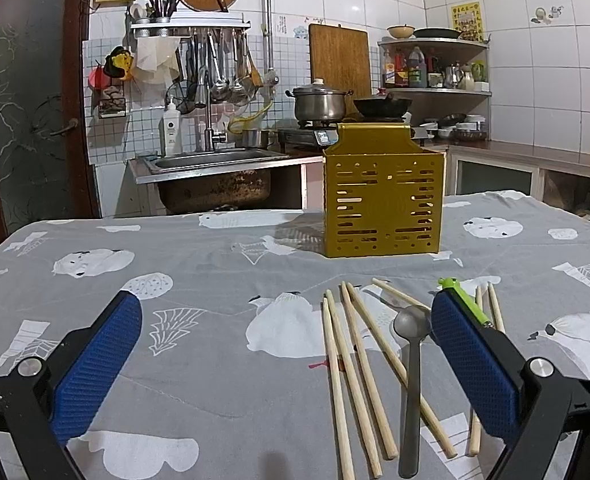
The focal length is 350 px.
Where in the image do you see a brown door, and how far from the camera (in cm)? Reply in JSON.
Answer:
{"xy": [28, 88], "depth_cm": 116.7}

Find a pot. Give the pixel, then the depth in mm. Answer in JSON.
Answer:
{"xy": [320, 103], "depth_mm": 1470}

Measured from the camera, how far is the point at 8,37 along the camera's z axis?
1018 millimetres

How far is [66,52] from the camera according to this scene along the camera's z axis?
1.190 m

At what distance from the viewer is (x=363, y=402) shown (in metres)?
0.210

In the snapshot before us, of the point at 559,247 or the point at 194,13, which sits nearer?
the point at 559,247

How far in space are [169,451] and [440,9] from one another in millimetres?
2753

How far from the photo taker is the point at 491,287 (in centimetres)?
33.1

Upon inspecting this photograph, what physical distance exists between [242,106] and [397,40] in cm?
109.5

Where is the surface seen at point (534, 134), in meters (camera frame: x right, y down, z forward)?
(1.455, -0.578, 1.698)

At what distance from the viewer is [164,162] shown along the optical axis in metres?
1.312

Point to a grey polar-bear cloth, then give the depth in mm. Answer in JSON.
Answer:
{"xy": [199, 277], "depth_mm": 391}

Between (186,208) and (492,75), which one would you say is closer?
(186,208)

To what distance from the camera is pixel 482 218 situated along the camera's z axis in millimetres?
540

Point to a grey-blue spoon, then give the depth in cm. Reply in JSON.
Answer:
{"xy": [411, 394], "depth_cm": 21.5}

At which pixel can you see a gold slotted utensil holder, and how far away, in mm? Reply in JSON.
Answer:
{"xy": [383, 198], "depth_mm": 419}

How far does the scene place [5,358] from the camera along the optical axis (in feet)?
0.717

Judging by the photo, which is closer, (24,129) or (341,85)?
(24,129)

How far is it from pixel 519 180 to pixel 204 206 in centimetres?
137.8

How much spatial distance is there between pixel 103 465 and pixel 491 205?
2.259 ft

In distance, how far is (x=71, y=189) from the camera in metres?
1.412

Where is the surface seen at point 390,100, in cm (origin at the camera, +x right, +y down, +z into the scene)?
(47.8, -68.0, 160.2)

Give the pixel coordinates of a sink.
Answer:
(205,160)
